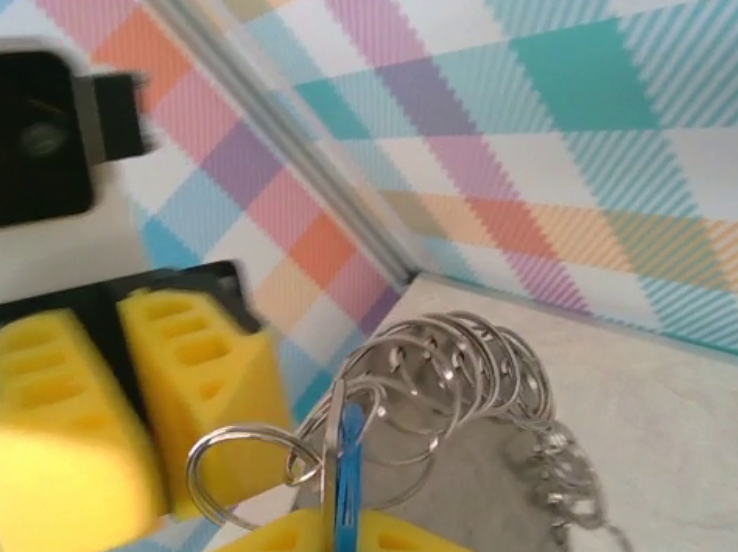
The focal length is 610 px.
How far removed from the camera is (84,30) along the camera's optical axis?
0.690 m

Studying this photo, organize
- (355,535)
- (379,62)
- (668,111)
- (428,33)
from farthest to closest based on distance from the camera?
1. (379,62)
2. (428,33)
3. (668,111)
4. (355,535)

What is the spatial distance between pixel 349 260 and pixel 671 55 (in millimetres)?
608

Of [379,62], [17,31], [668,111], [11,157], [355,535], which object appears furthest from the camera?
[17,31]

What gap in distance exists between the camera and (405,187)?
2.507 ft

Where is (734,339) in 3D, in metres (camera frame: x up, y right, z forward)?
(-0.058, 0.329, 0.567)

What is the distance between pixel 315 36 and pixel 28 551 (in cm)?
59.2

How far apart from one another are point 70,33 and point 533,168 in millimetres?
528

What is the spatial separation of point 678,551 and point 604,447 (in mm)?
113

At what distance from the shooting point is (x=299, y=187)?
0.873 meters

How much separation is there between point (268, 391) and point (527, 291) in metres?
0.686

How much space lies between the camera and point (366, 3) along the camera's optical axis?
1.719 ft

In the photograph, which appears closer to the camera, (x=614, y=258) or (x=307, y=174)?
(x=614, y=258)

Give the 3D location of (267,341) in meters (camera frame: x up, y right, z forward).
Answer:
(-0.014, -0.021, 0.127)

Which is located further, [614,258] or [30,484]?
[614,258]

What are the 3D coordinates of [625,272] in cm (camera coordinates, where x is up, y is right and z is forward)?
(0.2, 24.3, 59.8)

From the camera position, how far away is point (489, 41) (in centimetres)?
46.6

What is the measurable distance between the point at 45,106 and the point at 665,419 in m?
0.566

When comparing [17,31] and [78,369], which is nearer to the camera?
[78,369]

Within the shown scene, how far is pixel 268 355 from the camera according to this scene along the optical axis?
0.124 meters

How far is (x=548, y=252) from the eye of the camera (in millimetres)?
659

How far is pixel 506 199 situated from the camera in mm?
632

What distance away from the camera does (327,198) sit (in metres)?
0.892
